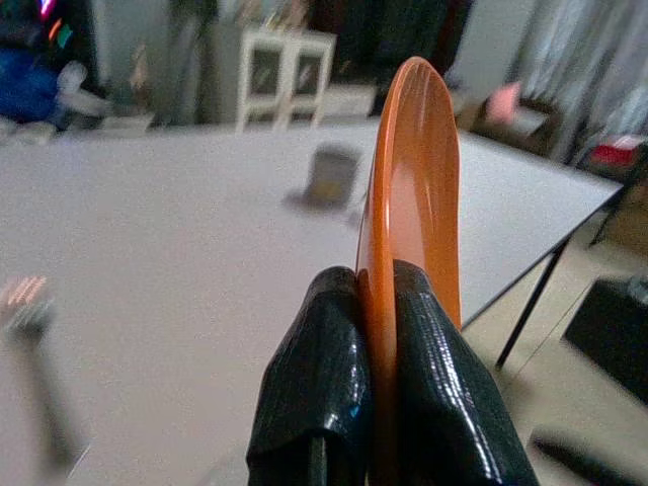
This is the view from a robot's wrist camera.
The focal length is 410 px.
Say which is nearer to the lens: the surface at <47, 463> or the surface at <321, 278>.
The surface at <321, 278>.
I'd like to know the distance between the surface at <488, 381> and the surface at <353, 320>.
Approx. 23 mm.
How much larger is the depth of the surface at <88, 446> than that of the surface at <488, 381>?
Approx. 204 mm.
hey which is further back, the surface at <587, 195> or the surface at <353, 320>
The surface at <587, 195>.
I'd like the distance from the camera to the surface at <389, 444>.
Approx. 60 mm.
